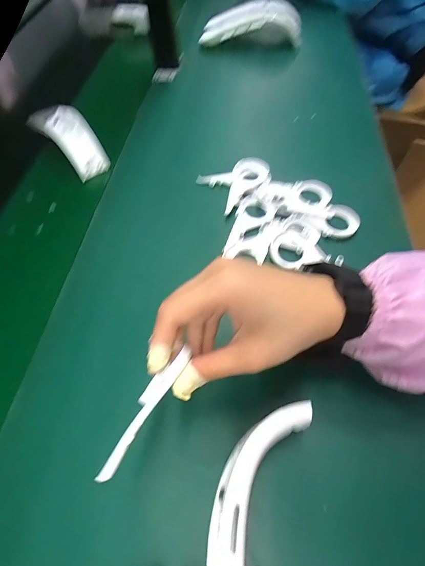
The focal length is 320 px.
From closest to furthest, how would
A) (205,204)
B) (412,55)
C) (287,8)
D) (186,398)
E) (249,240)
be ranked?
(186,398) < (249,240) < (205,204) < (287,8) < (412,55)

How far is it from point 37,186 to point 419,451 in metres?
0.54

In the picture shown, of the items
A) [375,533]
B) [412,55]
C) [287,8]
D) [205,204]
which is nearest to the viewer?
[375,533]

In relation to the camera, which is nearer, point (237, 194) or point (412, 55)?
point (237, 194)

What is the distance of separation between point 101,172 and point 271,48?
0.50 m

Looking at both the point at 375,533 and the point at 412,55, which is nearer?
the point at 375,533

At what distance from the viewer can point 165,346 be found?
20.8 cm

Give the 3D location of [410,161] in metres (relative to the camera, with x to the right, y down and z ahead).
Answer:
(0.406, -0.249, 0.657)

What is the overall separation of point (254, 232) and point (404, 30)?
3.335 ft

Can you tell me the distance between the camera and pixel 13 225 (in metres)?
0.43

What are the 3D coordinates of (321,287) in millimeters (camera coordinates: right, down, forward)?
(76, 3, 222)

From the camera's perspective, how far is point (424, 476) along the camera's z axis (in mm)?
263

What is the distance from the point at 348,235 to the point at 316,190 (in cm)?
8.6

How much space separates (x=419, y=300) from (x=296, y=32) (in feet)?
2.39

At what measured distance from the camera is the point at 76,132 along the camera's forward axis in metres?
0.47

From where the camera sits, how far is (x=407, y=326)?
215 mm

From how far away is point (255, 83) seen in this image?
2.244 feet

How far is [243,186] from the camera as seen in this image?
0.42 metres

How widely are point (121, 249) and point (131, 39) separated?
68.2 centimetres

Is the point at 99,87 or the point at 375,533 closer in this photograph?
the point at 375,533

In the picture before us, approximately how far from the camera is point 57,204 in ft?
1.48

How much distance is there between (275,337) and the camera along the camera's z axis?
20.5cm

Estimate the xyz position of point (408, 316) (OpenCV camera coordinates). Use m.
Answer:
(0.133, 0.022, 0.218)
